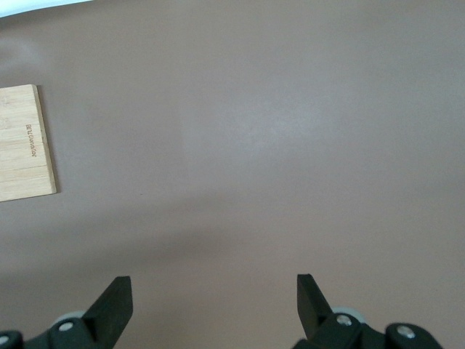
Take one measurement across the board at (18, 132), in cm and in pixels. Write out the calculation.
True span ~ 23.6 cm
Opposite edges: (11, 87), (28, 197)
Apparent span = sqrt((28 - 11)**2 + (197 - 87)**2) = 111 px
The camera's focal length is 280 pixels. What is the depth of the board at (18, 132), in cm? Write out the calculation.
Distance = focal length * true span / apparent span = 280 * 23.6 / 111 = 59.5 cm
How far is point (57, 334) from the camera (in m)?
0.10
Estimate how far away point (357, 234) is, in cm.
63.1
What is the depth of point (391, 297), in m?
0.64
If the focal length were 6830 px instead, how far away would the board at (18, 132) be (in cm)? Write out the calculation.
Distance = focal length * true span / apparent span = 6830 * 23.6 / 111 = 1452.1 cm
